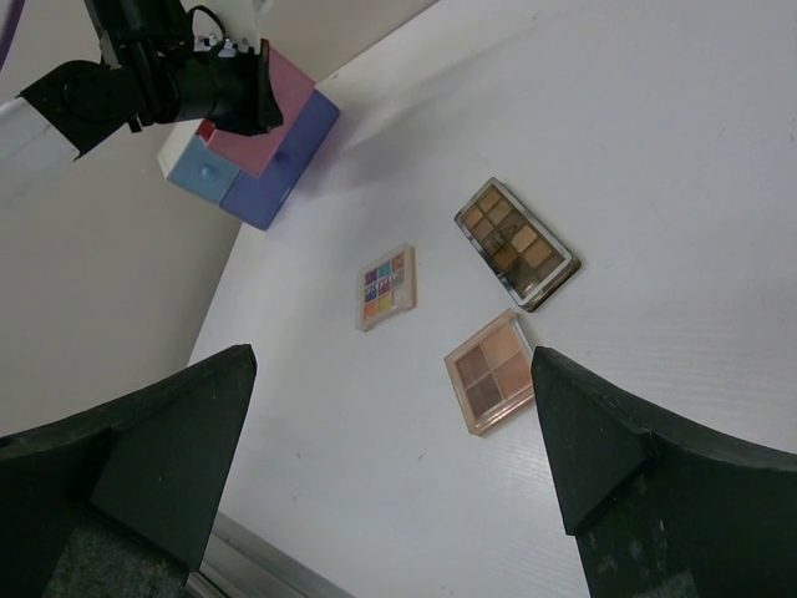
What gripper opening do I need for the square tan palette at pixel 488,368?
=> approximately 66 millimetres
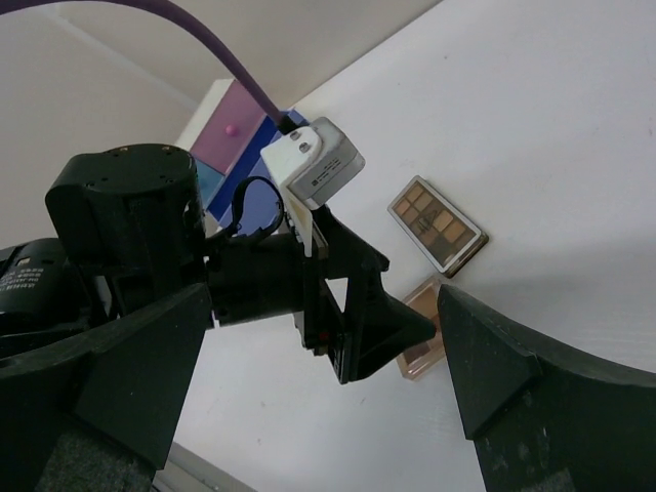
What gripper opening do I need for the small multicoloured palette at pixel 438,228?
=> approximately 51 millimetres
